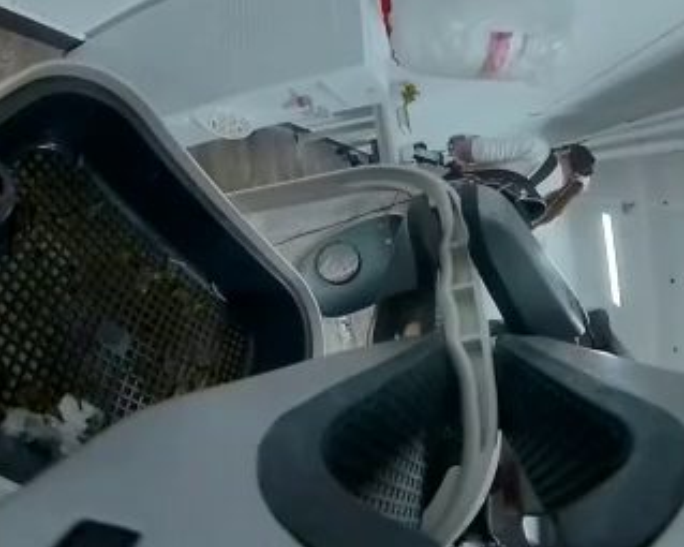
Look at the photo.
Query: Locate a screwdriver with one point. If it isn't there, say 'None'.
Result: None
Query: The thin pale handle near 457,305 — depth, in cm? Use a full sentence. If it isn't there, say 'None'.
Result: The thin pale handle near 457,305 appears at a camera distance of 11.0 cm.
